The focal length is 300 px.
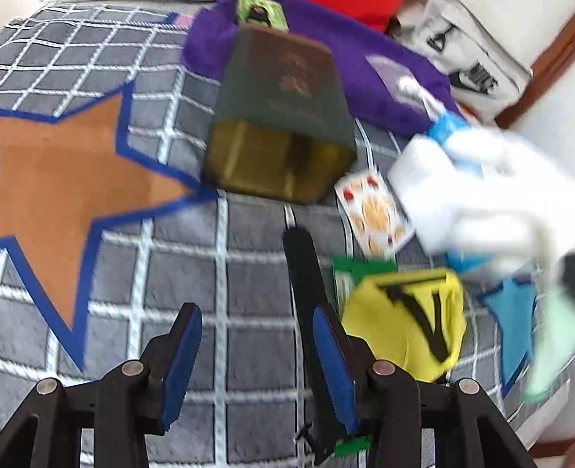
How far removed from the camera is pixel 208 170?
167 millimetres

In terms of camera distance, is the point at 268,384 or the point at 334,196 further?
the point at 334,196

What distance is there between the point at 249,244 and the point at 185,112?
0.354 feet

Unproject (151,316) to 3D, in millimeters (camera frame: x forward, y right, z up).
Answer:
(132, -66, -41)

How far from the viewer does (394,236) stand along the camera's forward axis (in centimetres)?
21.9

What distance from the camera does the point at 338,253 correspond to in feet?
0.634

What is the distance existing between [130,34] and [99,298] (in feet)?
0.831

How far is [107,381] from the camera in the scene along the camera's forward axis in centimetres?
6.2

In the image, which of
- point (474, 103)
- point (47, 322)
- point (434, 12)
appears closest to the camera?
point (47, 322)

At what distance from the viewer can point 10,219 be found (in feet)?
0.378

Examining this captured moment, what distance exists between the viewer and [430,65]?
38.7 centimetres

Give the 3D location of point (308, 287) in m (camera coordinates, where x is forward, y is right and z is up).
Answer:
(0.171, 0.012, -0.030)

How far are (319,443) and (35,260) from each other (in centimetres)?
18.3

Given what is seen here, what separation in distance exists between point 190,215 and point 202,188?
2.0 centimetres

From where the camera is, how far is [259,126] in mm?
136

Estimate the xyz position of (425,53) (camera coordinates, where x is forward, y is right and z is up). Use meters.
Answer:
(0.391, 0.235, 0.293)

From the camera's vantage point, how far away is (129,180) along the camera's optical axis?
15.7 centimetres

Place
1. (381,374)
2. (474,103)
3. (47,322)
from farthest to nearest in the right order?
(474,103), (47,322), (381,374)

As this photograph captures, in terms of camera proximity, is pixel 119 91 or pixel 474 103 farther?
pixel 474 103

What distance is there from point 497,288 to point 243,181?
0.279 m

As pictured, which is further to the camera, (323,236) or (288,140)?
(323,236)

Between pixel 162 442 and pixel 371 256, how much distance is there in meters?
0.172

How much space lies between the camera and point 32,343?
0.099 meters
